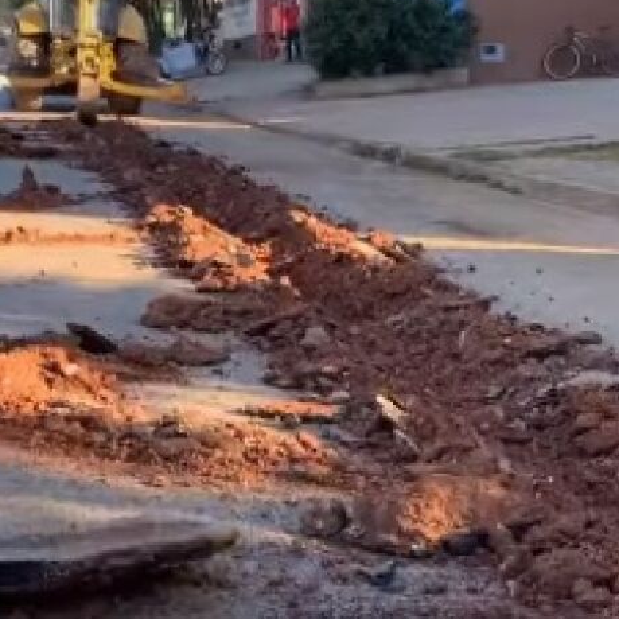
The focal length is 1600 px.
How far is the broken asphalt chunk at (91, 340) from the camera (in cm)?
797.7
